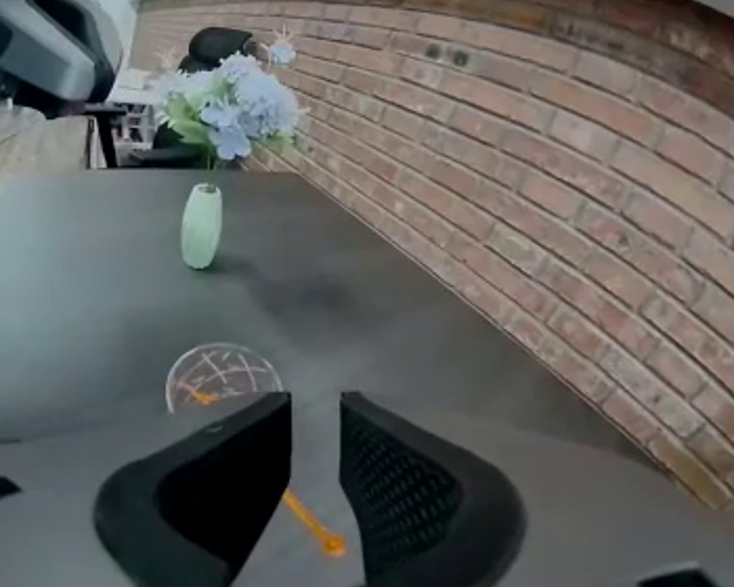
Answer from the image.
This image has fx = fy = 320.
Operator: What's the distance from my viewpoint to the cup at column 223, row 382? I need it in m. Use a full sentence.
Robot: The cup at column 223, row 382 has a depth from the camera of 0.321 m.
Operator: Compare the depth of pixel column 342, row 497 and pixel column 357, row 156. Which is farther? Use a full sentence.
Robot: For pixel column 342, row 497 versus pixel column 357, row 156, the deeper object is pixel column 357, row 156.
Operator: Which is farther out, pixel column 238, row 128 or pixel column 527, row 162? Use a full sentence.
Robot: Measured from the camera, the farther of pixel column 238, row 128 and pixel column 527, row 162 is pixel column 527, row 162.
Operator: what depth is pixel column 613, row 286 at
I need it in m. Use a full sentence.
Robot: In this image, the depth of pixel column 613, row 286 is roughly 0.492 m.
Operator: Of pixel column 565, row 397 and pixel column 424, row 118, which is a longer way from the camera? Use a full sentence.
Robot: Seen from the camera, of pixel column 565, row 397 and pixel column 424, row 118 the further one is pixel column 424, row 118.
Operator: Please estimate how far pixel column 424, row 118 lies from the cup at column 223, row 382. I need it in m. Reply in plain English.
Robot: Straight-line distance, pixel column 424, row 118 to the cup at column 223, row 382: 0.645 m.
